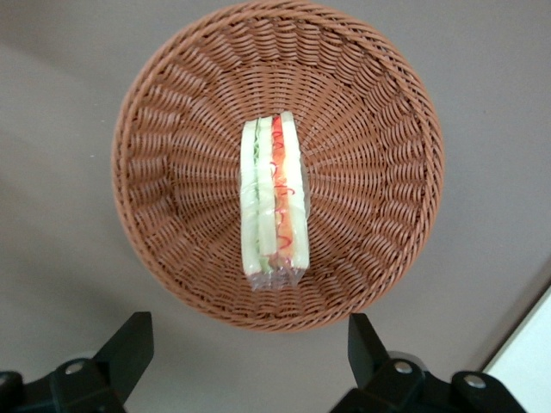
(1) Work out how far the sandwich is from the camera's viewpoint.
Solution: 24.4 centimeters or so.
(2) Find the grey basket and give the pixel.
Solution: There isn't a grey basket in this view.
(3) Can the camera see the reddish-brown wicker basket right now?
Solution: yep
